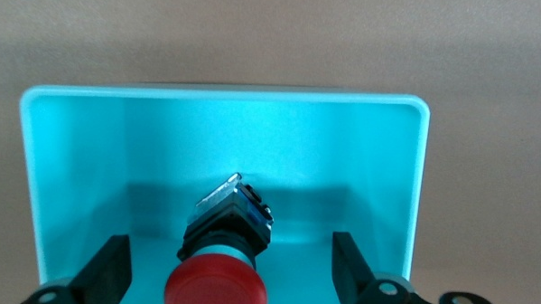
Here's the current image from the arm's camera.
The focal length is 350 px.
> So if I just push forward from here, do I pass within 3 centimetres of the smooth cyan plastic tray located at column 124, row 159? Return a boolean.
false
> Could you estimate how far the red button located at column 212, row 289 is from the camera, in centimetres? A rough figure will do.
12 centimetres
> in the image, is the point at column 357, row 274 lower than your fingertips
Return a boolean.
true
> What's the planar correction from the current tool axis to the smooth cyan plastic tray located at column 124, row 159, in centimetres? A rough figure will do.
left: 6 centimetres, up: 3 centimetres
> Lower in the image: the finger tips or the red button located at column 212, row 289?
the red button located at column 212, row 289
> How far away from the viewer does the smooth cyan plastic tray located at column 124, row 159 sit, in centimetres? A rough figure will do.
19 centimetres
